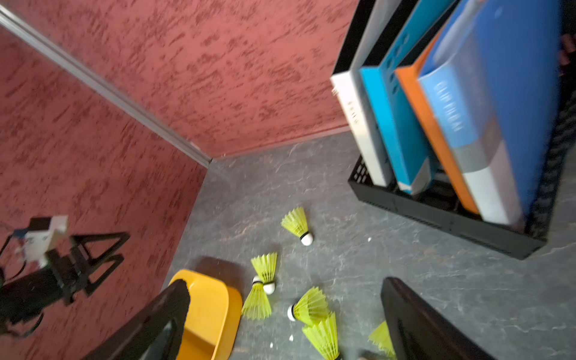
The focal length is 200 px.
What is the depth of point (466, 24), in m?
0.158
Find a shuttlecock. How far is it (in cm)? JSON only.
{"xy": [309, 310], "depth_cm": 38.0}
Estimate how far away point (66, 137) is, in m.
0.574
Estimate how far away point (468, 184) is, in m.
0.228
